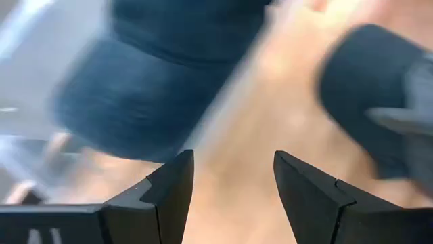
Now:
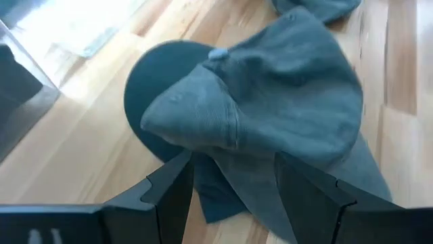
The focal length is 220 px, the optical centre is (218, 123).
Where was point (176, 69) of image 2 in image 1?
[374, 54]
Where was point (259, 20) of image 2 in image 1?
out of view
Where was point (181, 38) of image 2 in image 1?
[354, 12]
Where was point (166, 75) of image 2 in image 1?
[366, 59]
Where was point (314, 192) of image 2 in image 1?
on the gripper
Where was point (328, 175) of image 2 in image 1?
on the gripper
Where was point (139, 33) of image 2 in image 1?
[314, 5]
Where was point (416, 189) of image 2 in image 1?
out of view
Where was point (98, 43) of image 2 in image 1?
[282, 14]
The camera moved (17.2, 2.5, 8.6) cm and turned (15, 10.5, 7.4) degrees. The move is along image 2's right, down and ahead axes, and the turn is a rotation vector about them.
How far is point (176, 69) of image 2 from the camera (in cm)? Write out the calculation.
Same point in image 1: (374, 54)
Lens distortion: small
Corrected for the turn = (374, 54) rotated by (-15, -10.5, -7.4) degrees = (309, 103)
Disparity in x = 309 - 176 = 133 px
Pixels from centre = 309 - 218 = 91 px
Depth = (focal length × move right - pixels from centre × move ahead) / disparity = (220 × 17.2 - 91 × 8.6) / 133 = (3784 - 782.6) / 133 = 3001.4 / 133 = 22.6 cm
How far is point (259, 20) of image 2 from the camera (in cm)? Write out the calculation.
Same point in image 1: out of view, so can't triangulate
Depth by eye ≈ 33.1 cm
